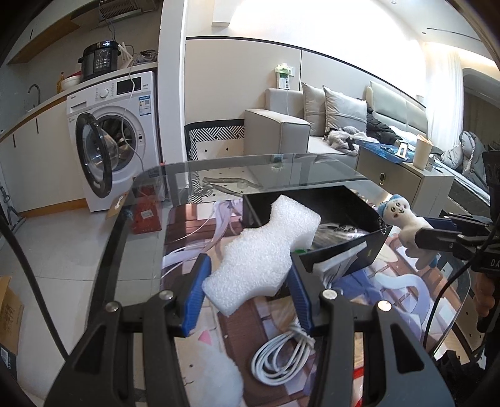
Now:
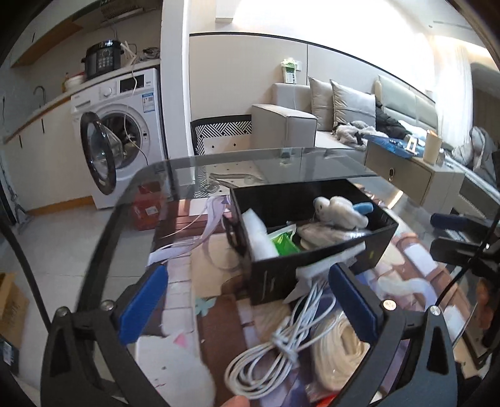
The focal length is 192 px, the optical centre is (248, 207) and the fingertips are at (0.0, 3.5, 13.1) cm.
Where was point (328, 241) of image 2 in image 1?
[332, 241]
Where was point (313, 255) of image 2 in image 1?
[324, 252]
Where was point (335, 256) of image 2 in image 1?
[343, 253]
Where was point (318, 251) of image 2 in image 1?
[326, 250]
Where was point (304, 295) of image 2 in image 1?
[316, 288]
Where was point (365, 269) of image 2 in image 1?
[363, 265]
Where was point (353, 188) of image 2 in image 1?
[351, 193]
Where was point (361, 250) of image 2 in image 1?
[363, 248]
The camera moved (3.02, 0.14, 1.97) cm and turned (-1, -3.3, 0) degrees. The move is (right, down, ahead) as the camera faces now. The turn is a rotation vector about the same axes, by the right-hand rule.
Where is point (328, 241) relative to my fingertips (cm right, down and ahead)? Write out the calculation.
Same point in image 1: (332, 241)
Lens distortion: too large to triangulate
Depth ~ 19.9 cm
Right of the camera ~ 9.0 cm
Down from the camera ~ 3.8 cm
From the fingertips = (right, down, depth) - fingertips = (9.0, 3.8, 19.9) - (0.0, 3.5, 13.1) = (9.0, 0.3, 6.8) cm
Between the fingers? no
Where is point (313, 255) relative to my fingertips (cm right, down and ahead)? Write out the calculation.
Same point in image 1: (324, 252)
Lens distortion: too large to triangulate
Depth ~ 15.1 cm
Right of the camera ~ 5.4 cm
Down from the camera ~ 3.9 cm
From the fingertips = (right, down, depth) - fingertips = (5.4, 3.9, 15.1) - (0.0, 3.5, 13.1) = (5.4, 0.4, 2.0) cm
Between the fingers? no
